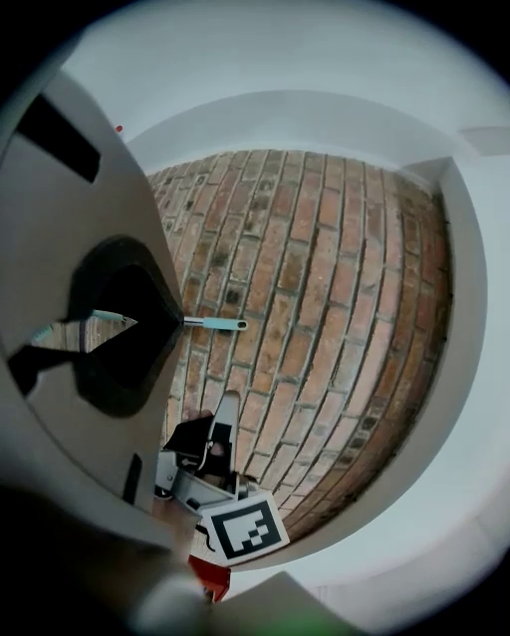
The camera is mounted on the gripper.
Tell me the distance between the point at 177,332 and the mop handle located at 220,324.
Roughly 258 millimeters
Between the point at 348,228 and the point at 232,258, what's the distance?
Roughly 286 millimeters
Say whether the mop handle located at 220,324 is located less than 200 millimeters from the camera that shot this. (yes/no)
No
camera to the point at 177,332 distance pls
Roughly 96 millimeters
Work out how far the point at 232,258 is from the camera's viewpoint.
Roughly 345 millimeters
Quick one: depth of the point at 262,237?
Roughly 330 millimeters
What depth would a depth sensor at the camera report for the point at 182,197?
Roughly 383 millimeters
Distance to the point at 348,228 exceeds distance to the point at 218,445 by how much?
Roughly 159 millimeters
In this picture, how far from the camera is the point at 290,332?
Roughly 320 millimeters
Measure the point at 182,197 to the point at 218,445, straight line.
Roughly 626 millimeters
